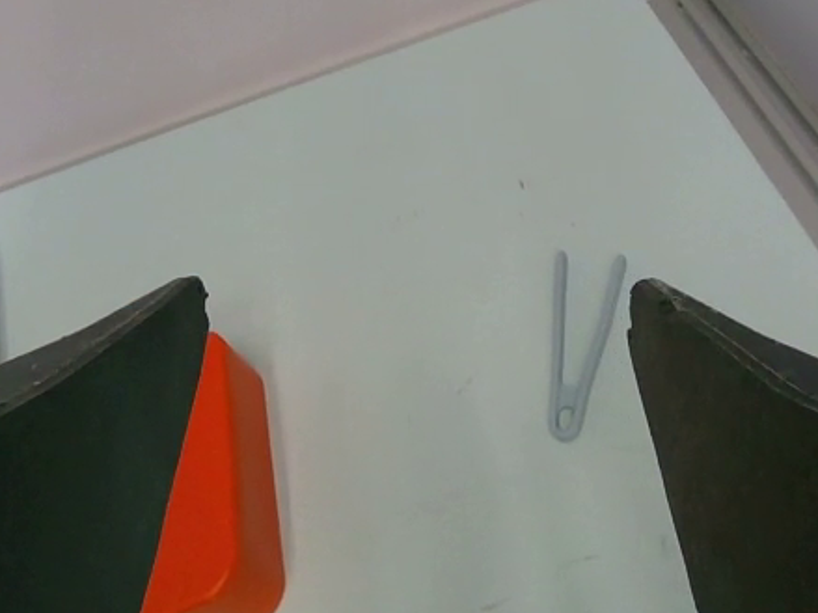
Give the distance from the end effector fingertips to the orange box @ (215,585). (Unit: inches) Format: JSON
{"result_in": 12.9}
